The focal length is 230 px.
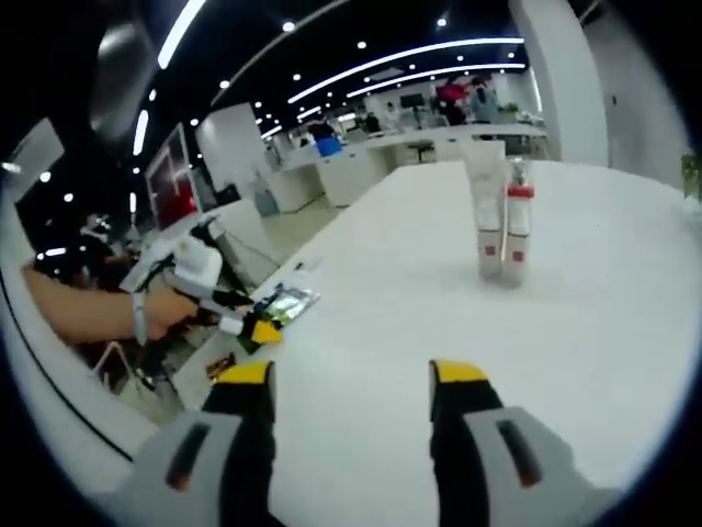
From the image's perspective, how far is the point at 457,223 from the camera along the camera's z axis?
44.4cm

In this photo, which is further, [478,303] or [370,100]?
[370,100]

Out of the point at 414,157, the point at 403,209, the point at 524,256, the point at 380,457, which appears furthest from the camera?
the point at 414,157

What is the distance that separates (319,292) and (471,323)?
251 mm

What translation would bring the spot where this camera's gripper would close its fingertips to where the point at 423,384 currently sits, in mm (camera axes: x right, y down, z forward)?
(62, 71, 75)

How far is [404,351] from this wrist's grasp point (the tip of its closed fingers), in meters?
0.14

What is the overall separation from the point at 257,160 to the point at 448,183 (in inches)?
157.75

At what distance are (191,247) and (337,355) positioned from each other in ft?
0.76

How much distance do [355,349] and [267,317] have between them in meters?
0.18

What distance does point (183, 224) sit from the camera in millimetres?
455

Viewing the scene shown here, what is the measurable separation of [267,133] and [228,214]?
376.7 cm

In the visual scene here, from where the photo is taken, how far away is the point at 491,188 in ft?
0.79

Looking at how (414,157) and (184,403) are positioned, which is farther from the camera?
(414,157)

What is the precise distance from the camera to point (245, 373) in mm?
87

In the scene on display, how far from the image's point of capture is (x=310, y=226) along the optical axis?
280.4 centimetres

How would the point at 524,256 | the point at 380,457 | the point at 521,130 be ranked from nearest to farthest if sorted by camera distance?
the point at 380,457, the point at 524,256, the point at 521,130

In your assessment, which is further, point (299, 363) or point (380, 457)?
point (299, 363)

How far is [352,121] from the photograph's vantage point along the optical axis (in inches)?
202.05

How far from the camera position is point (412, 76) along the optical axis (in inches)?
170.53

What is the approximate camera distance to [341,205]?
3037 mm

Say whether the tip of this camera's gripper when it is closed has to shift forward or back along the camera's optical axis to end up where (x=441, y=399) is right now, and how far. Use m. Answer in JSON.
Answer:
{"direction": "back", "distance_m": 0.058}

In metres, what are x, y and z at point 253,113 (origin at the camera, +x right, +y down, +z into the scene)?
(-2.085, -3.118, 3.794)

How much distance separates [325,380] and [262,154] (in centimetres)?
471.6

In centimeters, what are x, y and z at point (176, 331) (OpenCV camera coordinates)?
(-24.9, 9.8, 24.2)

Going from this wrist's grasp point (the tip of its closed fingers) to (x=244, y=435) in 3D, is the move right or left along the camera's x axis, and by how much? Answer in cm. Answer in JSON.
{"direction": "left", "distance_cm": 4.6}

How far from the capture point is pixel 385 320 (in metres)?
0.30

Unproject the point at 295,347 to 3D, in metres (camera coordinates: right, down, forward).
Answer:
(-0.080, 0.122, 0.301)
